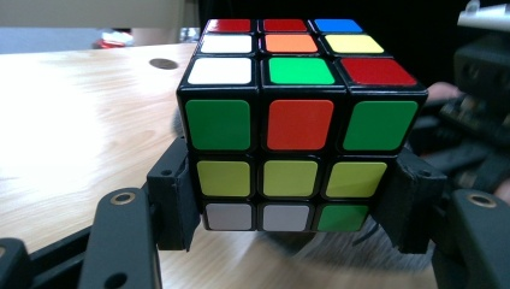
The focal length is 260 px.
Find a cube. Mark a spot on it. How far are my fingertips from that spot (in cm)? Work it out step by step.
Where the fingertips would meet: pixel (277, 149), depth ≈ 11.2 cm
Cube: pixel (298, 123), depth ≈ 7.1 cm
Ahead = object depth − fingertip depth = 7.1 − 11.2 = -4.1 cm
Right of the fingertips ≈ 0.2 cm
Down from the fingertips ≈ -0.8 cm
Straight-line distance = √(ahead² + right² + down²) = √((-4.1)² + 0.2² + (-0.8)²) = 4.2 cm
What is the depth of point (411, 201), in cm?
7.2
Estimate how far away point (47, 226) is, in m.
0.182
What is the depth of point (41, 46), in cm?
173.0
